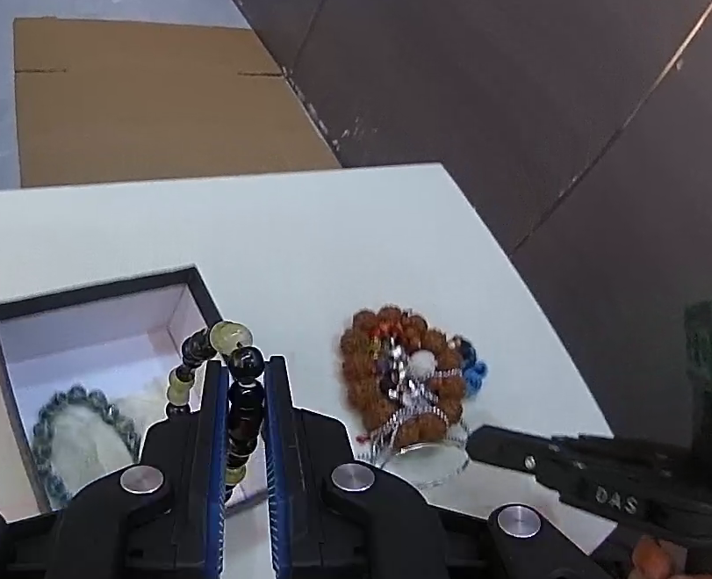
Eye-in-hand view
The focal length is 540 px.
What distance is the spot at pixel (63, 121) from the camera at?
0.907 meters or so.
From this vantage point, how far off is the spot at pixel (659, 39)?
It's 0.614 meters away.
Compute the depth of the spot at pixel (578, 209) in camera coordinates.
0.780 meters or so.
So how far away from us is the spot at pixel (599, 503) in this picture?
It's roughly 0.195 meters from the lens.
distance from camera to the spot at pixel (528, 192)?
0.848 meters, roughly.
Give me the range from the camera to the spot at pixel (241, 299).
I'd estimate 0.329 meters.
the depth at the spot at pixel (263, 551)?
About 0.248 meters from the camera.
